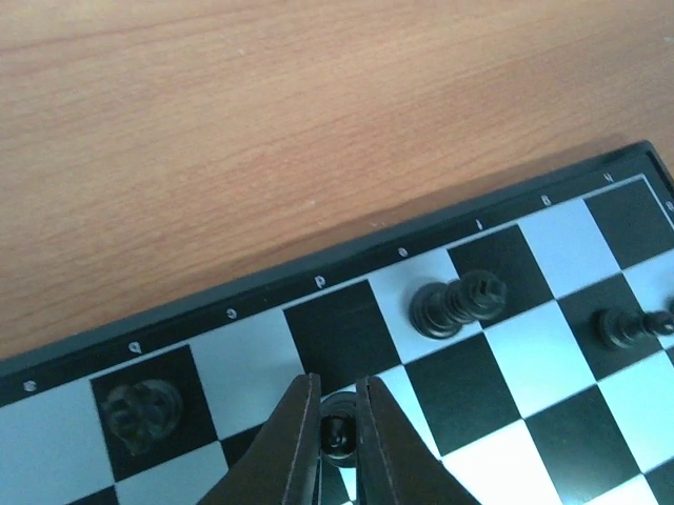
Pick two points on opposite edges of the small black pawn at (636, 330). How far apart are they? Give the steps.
True size ≈ 1.2 cm
Edge pixels: (636, 310), (636, 344)
Apparent size = 344 − 310 = 34 px
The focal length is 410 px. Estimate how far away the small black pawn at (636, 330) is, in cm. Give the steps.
Depth = focal length × true size ÷ apparent size = 410 × 1.2 ÷ 34 = 14.5 cm
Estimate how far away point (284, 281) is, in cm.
14.1
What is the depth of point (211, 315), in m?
0.135
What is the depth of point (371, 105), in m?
0.183
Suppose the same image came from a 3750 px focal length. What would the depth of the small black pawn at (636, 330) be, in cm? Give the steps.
Depth = focal length × true size ÷ apparent size = 3750 × 1.2 ÷ 34 = 132.4 cm
